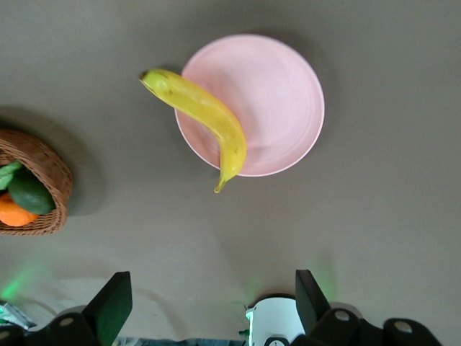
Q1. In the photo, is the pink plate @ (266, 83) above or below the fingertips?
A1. above

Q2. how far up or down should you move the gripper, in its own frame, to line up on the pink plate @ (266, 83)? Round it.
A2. up: 15 centimetres

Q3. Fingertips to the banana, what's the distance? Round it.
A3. approx. 23 centimetres

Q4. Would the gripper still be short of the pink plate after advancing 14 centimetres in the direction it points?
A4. yep

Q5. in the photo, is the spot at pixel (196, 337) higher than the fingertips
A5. nope

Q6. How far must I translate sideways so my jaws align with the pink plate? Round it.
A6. right: 6 centimetres

